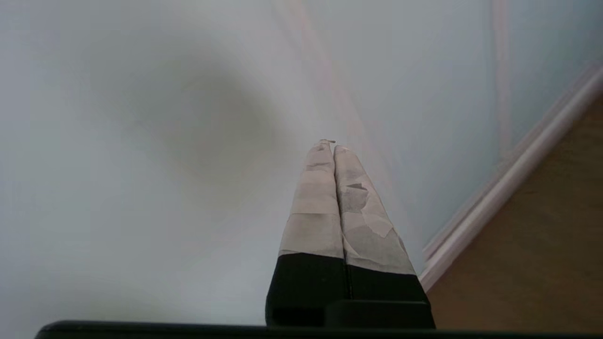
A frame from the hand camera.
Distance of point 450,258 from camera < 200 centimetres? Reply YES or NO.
YES
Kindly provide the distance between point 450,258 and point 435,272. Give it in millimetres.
about 64 millimetres
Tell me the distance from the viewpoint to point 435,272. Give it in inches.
about 36.1 inches
